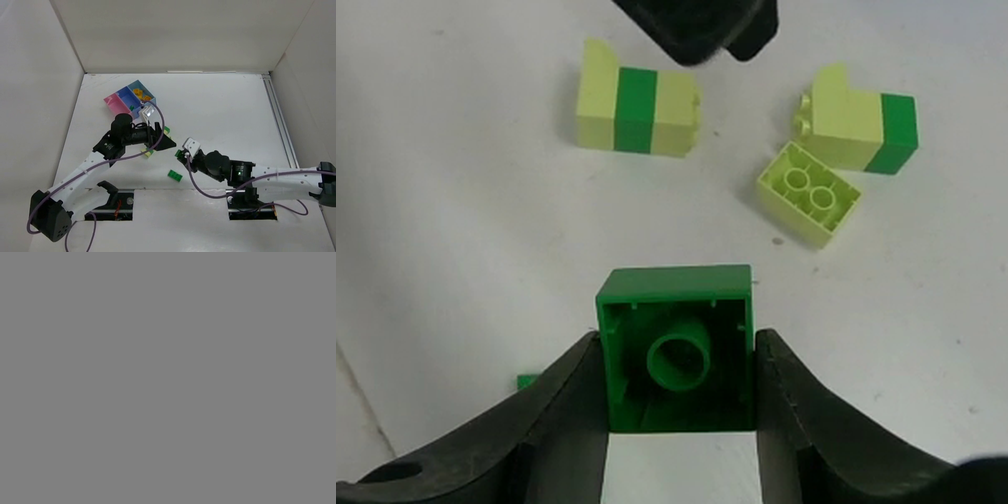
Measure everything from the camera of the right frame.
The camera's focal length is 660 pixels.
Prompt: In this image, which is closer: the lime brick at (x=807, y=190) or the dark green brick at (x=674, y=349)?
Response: The dark green brick, by the look of it.

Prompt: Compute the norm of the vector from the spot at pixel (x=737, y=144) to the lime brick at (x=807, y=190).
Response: It comes to 53 mm.

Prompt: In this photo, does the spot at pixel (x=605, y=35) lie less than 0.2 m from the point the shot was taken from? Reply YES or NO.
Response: NO

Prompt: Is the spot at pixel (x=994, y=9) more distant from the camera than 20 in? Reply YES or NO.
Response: NO

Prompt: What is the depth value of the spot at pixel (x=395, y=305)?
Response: That's 312 mm.

